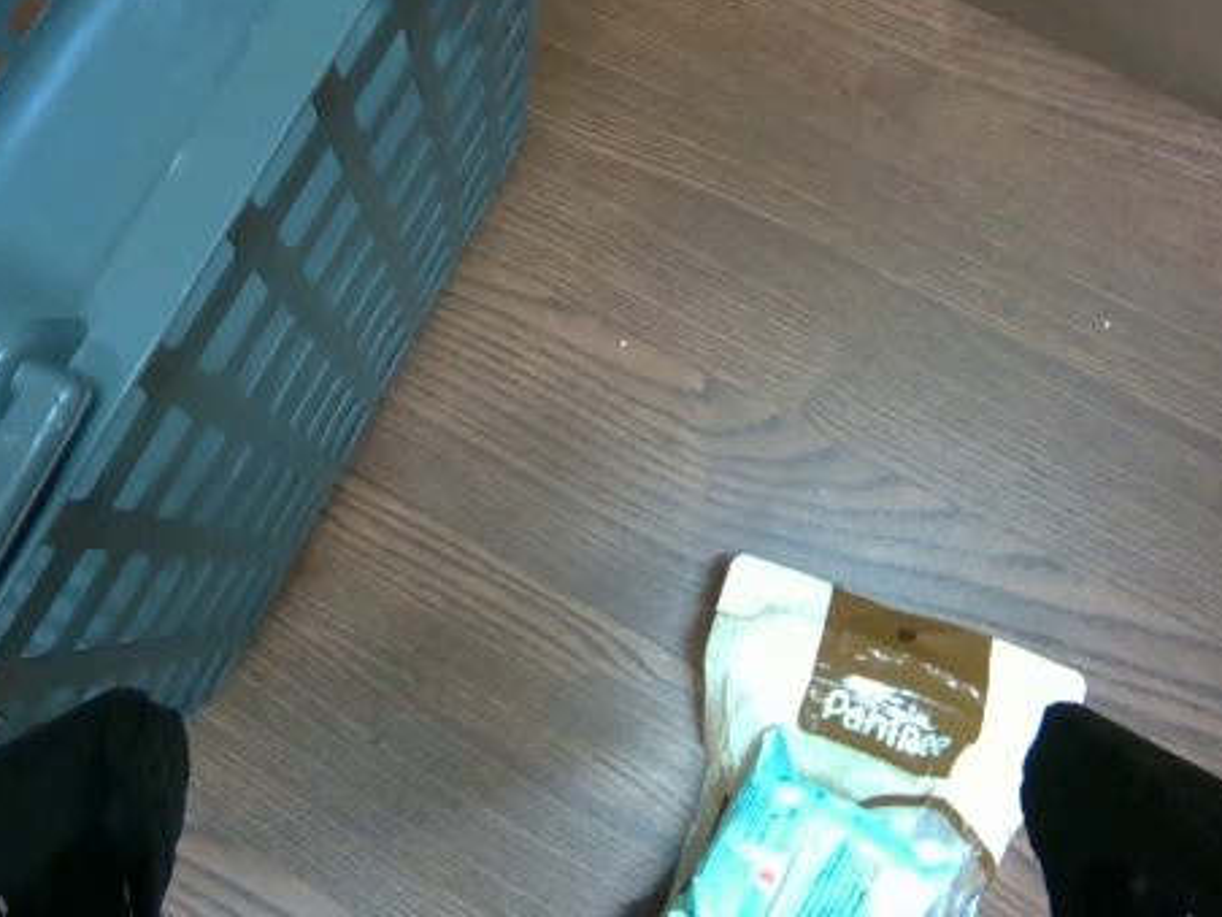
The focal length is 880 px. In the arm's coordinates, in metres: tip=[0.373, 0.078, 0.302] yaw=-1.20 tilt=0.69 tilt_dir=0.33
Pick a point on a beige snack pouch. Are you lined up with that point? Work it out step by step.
Beige snack pouch: pixel (877, 704)
Spot straight below the gripper: (567, 663)
Offset right in the image: about 0.125 m
Offset up in the image: about -0.014 m
Image right, in the arm's axes = (cos(yaw), sin(yaw)) = (cos(-1.20), sin(-1.20)) = (0.362, -0.932)
Image up, in the arm's axes = (-sin(yaw), cos(yaw)) = (0.932, 0.362)
Move = offset right * image right + offset up * image up = 0.125 * (0.362, -0.932) + (-0.014) * (0.932, 0.362) = (0.032, -0.122) m
Target = tip + move = (0.373, 0.078) + (0.032, -0.122) = (0.405, -0.044) m
Length of the move = sqrt(0.032^2 + (-0.122)^2) = 0.126 m
Lined up (within 0.02 m)? 0.126 >= 0.02, so no
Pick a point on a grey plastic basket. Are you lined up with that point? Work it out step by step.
Grey plastic basket: pixel (120, 160)
Spot straight below the gripper: (567, 663)
Offset right in the image: about -0.224 m
Offset up in the image: about 0.235 m
Image right, in the arm's axes = (cos(yaw), sin(yaw)) = (cos(-1.20), sin(-1.20)) = (0.362, -0.932)
Image up, in the arm's axes = (-sin(yaw), cos(yaw)) = (0.932, 0.362)
Move = offset right * image right + offset up * image up = -0.224 * (0.362, -0.932) + 0.235 * (0.932, 0.362) = (0.138, 0.294) m
Target = tip + move = (0.373, 0.078) + (0.138, 0.294) = (0.511, 0.372) m
Length of the move = sqrt(0.138^2 + 0.294^2) = 0.325 m
Lined up (within 0.02 m)? 0.325 >= 0.02, so no
